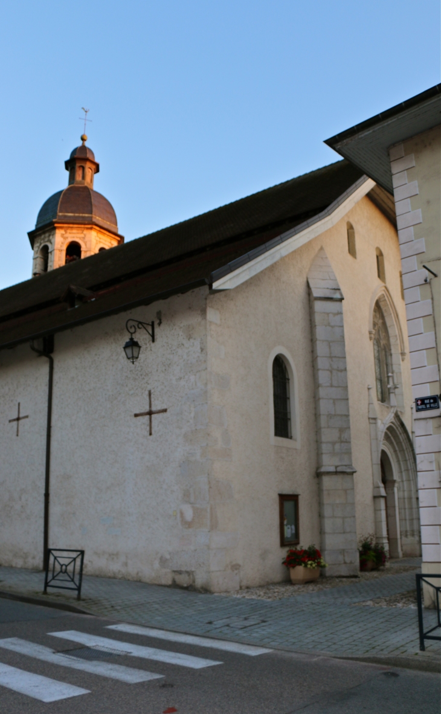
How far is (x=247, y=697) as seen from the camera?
4.50m

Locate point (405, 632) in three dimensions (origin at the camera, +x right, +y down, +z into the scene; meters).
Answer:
(1.97, 2.93, 6.65)

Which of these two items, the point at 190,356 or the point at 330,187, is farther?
the point at 330,187

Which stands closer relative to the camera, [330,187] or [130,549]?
[130,549]

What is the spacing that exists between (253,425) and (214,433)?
45.4 inches

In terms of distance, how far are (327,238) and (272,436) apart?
5642 millimetres

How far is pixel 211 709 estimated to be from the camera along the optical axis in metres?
4.22

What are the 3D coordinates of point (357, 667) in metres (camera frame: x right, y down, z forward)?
(1.20, 2.72, 5.49)

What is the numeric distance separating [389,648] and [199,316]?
235 inches

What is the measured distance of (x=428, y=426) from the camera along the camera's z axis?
27.0ft

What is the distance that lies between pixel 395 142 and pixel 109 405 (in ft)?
21.6

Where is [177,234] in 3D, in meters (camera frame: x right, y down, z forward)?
(-1.23, -3.49, 17.84)

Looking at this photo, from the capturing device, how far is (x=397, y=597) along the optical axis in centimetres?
906

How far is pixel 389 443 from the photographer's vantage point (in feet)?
55.6

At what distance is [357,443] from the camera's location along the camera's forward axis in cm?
1470

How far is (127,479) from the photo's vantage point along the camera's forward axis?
10.9 meters

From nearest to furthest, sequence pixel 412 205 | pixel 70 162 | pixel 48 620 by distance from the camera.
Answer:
1. pixel 48 620
2. pixel 412 205
3. pixel 70 162

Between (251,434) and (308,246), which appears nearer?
(251,434)

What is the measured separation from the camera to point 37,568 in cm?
1218

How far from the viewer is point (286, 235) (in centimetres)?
1192

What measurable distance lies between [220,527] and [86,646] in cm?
392

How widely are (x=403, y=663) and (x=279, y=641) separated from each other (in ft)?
4.73

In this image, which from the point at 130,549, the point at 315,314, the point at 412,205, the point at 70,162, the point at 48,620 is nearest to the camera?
the point at 48,620
